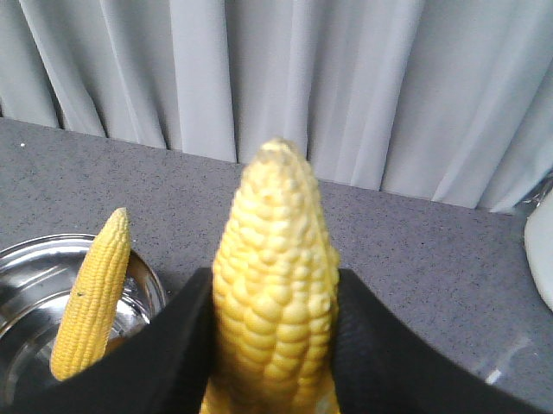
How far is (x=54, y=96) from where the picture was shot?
769mm

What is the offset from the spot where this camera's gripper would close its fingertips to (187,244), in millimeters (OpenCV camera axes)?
(-133, 45, 517)

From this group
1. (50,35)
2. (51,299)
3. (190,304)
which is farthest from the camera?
(50,35)

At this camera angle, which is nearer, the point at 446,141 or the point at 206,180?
the point at 446,141

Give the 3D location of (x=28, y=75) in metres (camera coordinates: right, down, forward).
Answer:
(-0.418, -0.202, 0.726)

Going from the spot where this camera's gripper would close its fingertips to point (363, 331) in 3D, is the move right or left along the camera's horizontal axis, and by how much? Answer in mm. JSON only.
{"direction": "right", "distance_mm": 18}

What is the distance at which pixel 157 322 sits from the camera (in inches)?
3.40

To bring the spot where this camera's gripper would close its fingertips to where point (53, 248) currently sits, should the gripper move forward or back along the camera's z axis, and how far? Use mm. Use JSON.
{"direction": "forward", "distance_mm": 361}

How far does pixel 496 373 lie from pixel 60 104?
0.808 m

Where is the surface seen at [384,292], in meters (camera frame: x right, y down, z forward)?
(0.150, 0.138, 0.597)

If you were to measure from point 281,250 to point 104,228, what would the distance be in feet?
1.208

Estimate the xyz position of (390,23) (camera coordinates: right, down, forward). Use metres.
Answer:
(0.137, -0.206, 0.518)

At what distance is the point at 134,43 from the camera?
2.047ft

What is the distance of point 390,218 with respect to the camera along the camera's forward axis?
0.689 metres

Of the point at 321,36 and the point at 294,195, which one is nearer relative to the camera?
the point at 294,195

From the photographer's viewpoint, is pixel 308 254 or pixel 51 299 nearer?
pixel 308 254

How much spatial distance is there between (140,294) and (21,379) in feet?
0.527

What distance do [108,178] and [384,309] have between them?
2.309 ft

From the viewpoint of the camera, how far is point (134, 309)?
0.473 metres

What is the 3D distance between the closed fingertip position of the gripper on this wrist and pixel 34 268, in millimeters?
449

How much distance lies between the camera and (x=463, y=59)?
0.534 m

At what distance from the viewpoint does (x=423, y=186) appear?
70.7cm

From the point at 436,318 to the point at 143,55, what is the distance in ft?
1.847

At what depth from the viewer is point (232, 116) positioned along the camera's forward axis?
2.230 ft

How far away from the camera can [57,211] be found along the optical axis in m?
0.674

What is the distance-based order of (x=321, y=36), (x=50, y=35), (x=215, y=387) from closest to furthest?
1. (x=215, y=387)
2. (x=321, y=36)
3. (x=50, y=35)

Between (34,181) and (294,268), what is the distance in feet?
2.425
